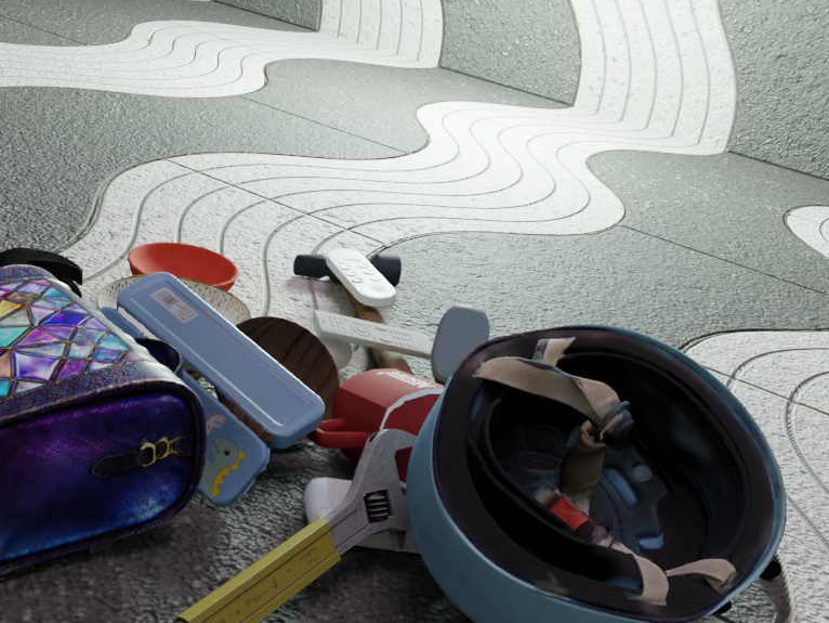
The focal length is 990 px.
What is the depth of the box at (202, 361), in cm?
79.9
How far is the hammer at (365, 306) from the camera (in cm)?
108.6
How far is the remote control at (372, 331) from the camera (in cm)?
97.6
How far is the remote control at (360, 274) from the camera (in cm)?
112.4
